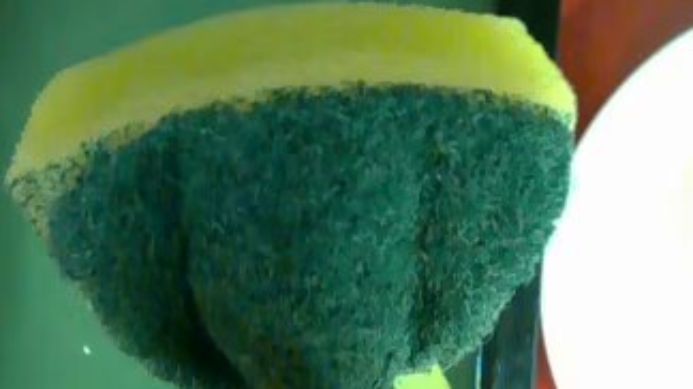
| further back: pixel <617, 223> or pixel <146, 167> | pixel <617, 223> |
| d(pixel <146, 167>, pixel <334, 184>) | 0.02m |
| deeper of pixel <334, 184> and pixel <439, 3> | pixel <439, 3> |
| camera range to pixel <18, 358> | 0.24m |
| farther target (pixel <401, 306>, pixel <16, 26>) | pixel <16, 26> |
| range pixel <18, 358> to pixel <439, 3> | 0.19m |
